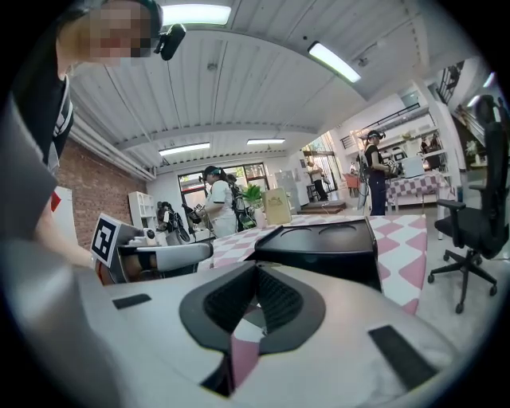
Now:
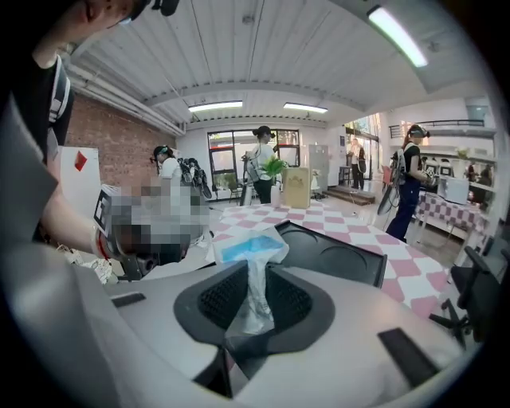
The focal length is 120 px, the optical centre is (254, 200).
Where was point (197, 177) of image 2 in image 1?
[172, 221]
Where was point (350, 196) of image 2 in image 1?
[322, 208]
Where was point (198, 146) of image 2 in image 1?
[169, 189]
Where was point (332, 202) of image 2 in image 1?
[309, 215]
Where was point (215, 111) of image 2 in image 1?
[184, 153]
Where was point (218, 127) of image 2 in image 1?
[188, 169]
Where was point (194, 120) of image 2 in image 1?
[163, 164]
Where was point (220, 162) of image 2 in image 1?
[193, 204]
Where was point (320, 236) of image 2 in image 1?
[312, 226]
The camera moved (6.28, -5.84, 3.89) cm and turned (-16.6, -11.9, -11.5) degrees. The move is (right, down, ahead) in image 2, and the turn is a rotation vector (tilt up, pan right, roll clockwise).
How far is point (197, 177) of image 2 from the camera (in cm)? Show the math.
Match in image 1: (172, 221)
Lens distortion: too large to triangulate
Depth by eye ≈ 325.9 cm
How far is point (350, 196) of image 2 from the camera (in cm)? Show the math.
Match in image 1: (322, 208)
Lens distortion: too large to triangulate
Depth by eye ≈ 314.0 cm
